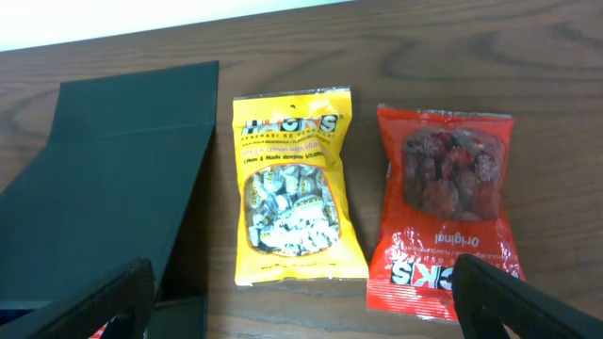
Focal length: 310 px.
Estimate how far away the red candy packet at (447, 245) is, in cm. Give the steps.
Actual span ≈ 16.5 cm
Edges: (443, 320), (455, 112)
Apparent span = √((455 - 443)² + (320 - 112)²) = 208 px
Depth = focal length × actual span / apparent span = 310 × 16.5 / 208 = 24.6 cm
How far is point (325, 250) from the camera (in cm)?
24.1
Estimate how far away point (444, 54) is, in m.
0.303
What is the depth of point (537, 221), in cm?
24.6
